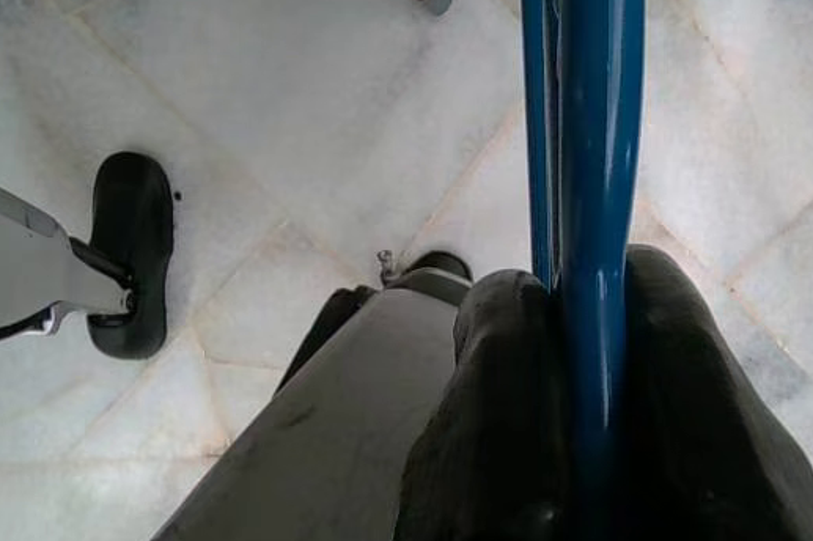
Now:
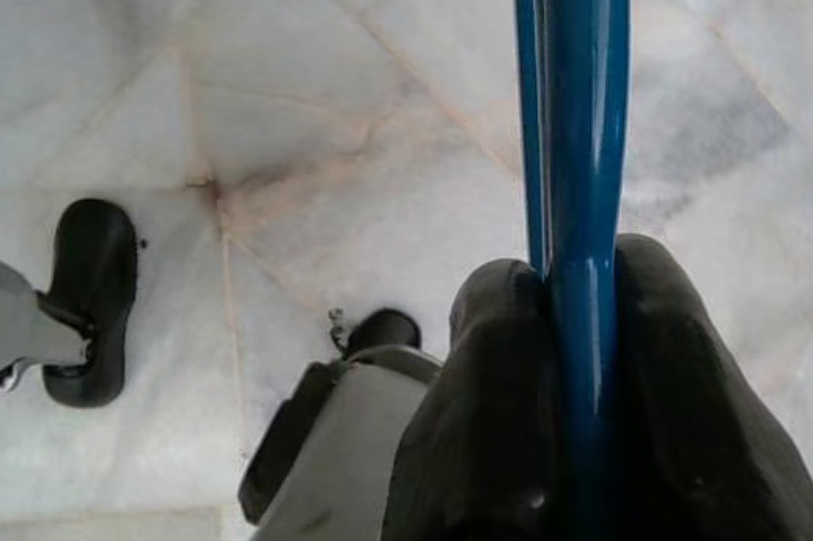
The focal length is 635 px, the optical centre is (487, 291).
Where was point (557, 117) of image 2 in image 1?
on the gripper
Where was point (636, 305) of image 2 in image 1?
on the gripper
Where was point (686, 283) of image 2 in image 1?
on the gripper
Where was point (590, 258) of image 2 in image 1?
on the gripper
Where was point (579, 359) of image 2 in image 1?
on the gripper
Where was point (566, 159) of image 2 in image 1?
on the gripper
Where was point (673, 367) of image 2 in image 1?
on the gripper
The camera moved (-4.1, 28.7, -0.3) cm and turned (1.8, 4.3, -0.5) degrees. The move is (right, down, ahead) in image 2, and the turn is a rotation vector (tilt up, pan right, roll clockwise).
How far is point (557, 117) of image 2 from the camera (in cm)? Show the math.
Same point in image 1: it moves with the camera, so can't triangulate
Depth by eye: about 6.9 cm
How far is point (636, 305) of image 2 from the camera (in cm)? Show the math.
Same point in image 1: it moves with the camera, so can't triangulate
Depth by eye: about 7.4 cm
